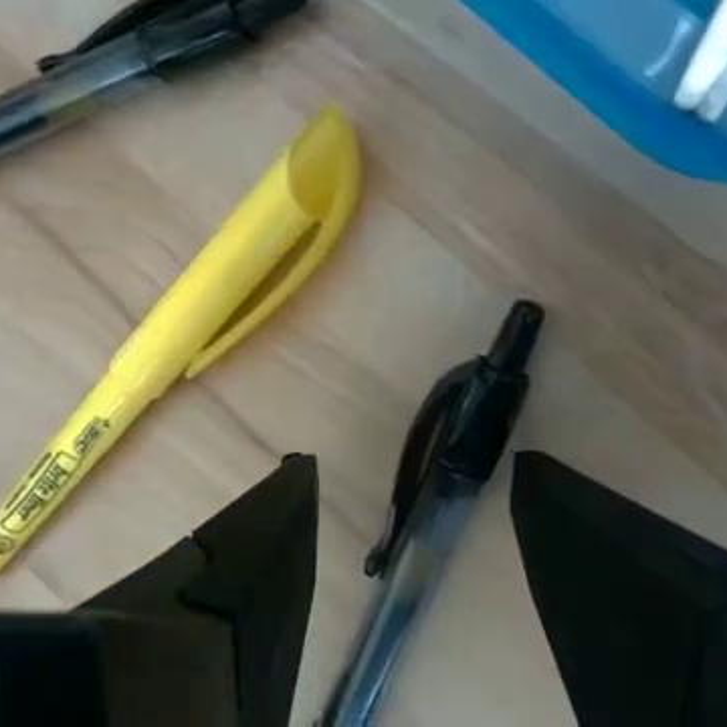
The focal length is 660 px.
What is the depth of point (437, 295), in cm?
11.5
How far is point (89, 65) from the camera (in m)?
0.119
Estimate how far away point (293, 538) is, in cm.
8.2
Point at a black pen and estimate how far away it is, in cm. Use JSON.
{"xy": [465, 417], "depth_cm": 10.9}
